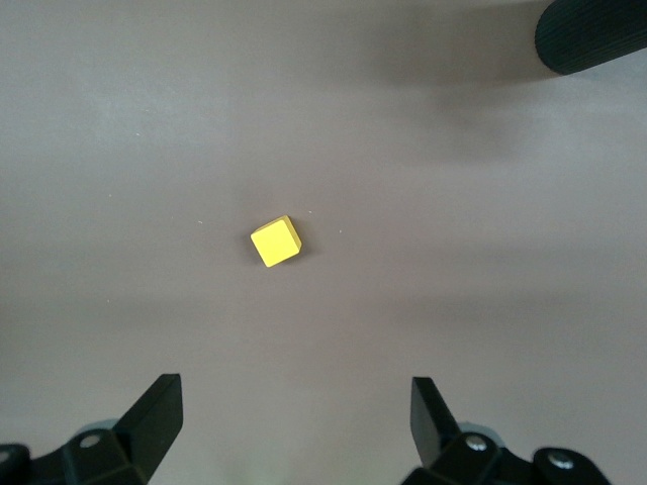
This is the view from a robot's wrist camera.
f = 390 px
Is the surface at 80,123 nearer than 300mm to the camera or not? no
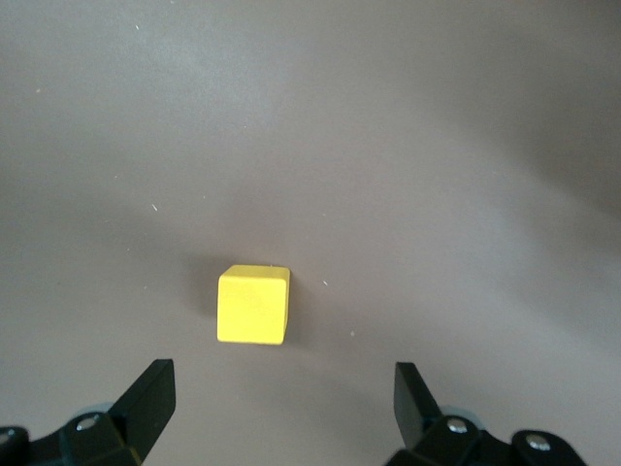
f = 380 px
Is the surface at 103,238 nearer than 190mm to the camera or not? no
